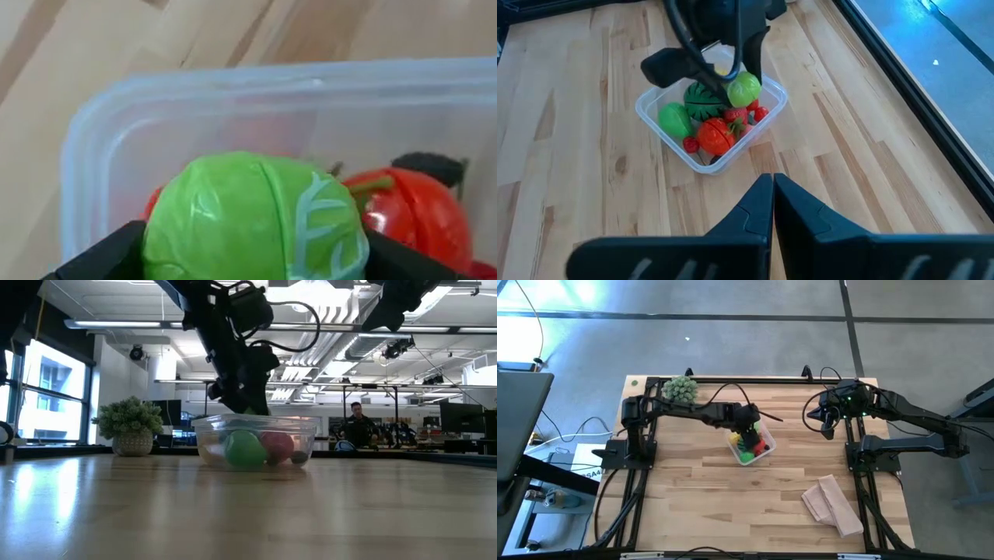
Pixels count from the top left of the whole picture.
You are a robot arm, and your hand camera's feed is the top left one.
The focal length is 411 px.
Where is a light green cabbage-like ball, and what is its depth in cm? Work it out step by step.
Location: (256, 261)
Endpoints: (143, 248), (363, 276)
Size in pixels = √((363 - 143)² + (276 - 248)²) = 222 px
True size ≈ 4.8 cm
Depth = focal length · true size / size in pixels = 411 · 4.8 / 222 = 8.9 cm
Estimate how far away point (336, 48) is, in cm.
20.0
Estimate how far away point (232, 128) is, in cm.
19.1
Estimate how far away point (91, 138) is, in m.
0.19
